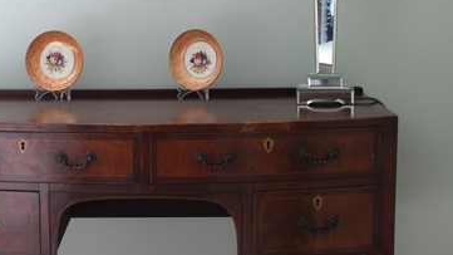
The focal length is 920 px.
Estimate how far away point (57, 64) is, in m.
2.455
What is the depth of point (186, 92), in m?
2.527
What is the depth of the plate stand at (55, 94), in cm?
252.5
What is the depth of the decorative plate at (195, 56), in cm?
245.9
